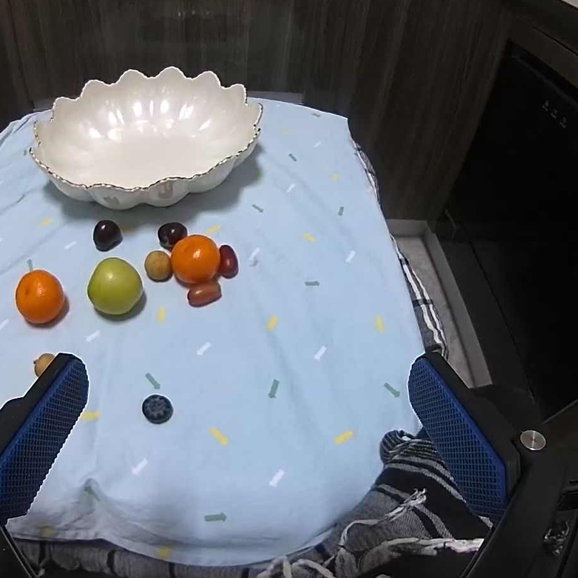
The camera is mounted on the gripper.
Query: Measured side to side, is the green apple at (116, 284) larger than 3 in? (Y/N)
Result: N.
Query: Which one is more in the foreground, the white scalloped bowl at (162, 137) or the green apple at (116, 284)?
Result: green apple
Query: the depth at the dark blueberry at (105, 232)? (Unit: inches)
Result: 14.9
